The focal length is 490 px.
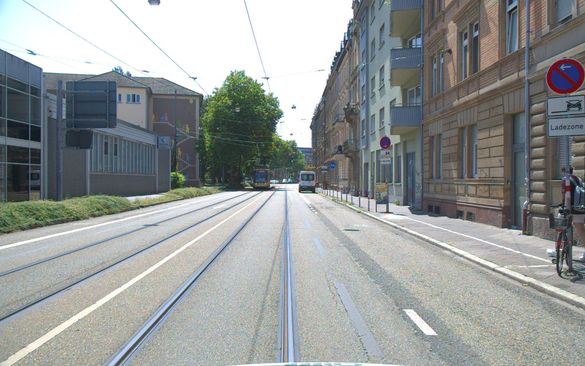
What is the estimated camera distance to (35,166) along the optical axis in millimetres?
26092

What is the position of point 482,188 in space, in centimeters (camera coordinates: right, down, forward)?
(635, 28, 1686)

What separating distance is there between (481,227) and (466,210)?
2.46 m

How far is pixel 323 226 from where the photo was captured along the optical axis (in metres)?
16.5

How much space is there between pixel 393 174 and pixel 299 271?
23.3 meters

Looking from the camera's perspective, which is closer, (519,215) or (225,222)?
(519,215)

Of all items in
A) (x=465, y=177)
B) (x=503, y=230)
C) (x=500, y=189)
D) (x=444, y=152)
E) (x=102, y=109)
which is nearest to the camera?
(x=503, y=230)

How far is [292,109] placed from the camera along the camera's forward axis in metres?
52.0

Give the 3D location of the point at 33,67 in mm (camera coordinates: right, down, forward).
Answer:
(-13881, -5623, 25835)

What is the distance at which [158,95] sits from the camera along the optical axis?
75869mm

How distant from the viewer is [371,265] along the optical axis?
8942 mm

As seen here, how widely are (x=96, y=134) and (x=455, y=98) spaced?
25.6 m

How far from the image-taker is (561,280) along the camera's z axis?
24.5ft

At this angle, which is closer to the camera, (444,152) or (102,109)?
(444,152)

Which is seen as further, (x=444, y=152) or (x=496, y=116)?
(x=444, y=152)

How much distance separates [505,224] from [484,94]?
4.19 metres

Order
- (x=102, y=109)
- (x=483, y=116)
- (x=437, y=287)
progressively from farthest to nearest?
1. (x=102, y=109)
2. (x=483, y=116)
3. (x=437, y=287)

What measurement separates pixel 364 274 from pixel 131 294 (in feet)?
12.0

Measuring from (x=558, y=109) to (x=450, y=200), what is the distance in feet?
39.5

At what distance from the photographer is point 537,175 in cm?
1311

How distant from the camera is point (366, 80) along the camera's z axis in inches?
1580

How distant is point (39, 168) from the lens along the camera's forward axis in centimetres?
2645

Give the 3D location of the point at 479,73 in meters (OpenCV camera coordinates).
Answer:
(6.26, -3.49, 16.92)
